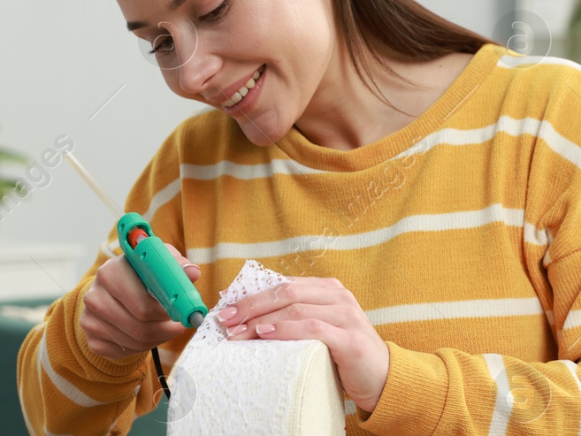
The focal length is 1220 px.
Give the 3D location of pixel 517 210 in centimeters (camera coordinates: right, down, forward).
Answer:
(21, -1, 112)

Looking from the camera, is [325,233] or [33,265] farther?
[33,265]

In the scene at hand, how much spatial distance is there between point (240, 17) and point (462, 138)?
250 mm

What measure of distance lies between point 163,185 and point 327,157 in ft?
0.69

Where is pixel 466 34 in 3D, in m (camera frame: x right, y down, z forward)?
(0.18, -0.19, 1.27)

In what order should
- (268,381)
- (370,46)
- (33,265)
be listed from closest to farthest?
(268,381), (370,46), (33,265)

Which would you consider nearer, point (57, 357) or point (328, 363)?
point (328, 363)

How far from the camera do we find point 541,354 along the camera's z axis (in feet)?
3.70

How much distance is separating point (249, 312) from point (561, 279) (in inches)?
12.9

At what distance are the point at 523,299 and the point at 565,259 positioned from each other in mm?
70

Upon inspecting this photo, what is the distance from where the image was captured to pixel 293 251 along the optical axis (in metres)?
1.22

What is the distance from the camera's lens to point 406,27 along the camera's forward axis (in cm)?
127

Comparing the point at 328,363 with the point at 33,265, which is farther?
the point at 33,265

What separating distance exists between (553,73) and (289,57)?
0.26m

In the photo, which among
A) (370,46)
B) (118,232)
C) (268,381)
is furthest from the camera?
(370,46)

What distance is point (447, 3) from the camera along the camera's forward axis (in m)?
4.98

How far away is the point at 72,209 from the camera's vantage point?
4.10 metres

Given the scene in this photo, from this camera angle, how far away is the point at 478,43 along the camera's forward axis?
49.6 inches

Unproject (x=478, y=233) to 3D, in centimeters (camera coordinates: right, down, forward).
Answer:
(18, 1, 113)

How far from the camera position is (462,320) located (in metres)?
1.12

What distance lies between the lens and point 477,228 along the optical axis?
1.13 m

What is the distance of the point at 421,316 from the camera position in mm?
1121

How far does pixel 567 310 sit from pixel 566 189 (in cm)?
11
